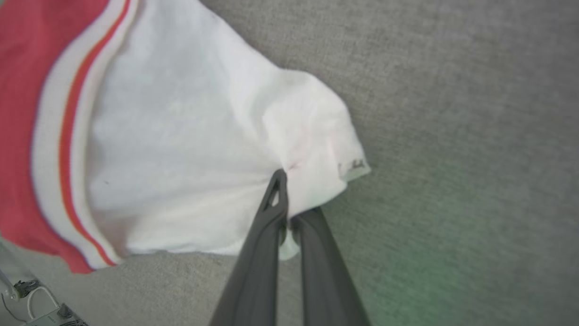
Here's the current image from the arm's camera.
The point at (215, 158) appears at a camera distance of 0.105 metres.
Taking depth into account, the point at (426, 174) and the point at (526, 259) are 0.046 metres apart.
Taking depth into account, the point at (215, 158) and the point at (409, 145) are 0.081 metres apart.
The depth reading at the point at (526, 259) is 0.078 metres.
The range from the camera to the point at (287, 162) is 0.095 metres.
